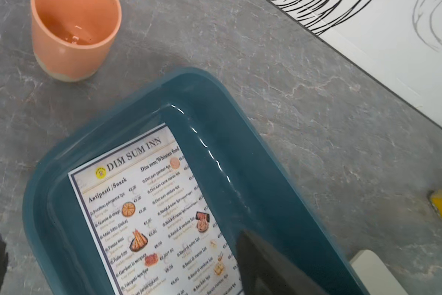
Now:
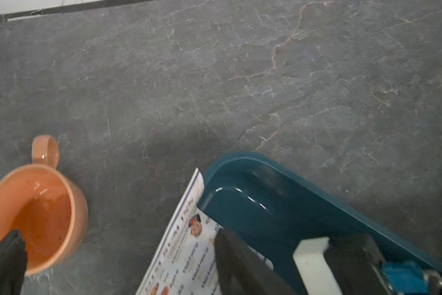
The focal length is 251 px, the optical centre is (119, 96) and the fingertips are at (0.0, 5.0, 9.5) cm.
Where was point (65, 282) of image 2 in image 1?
[47, 100]
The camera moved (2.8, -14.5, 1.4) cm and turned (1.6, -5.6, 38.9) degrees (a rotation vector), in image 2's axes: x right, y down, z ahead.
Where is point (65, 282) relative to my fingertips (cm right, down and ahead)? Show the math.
Match in image 1: (47, 100)
Lens distortion: small, but non-square pixels can throw off triangulation
Depth ≈ 28.9 cm
Right of the camera ≈ -6.2 cm
Down from the camera ≈ 20.1 cm
Offset = (right, down, depth) − fingertips = (-6.2, 20.1, 28.9) − (0.0, 5.0, 9.5) = (-6.2, 15.1, 19.4) cm
Between the fingers? no
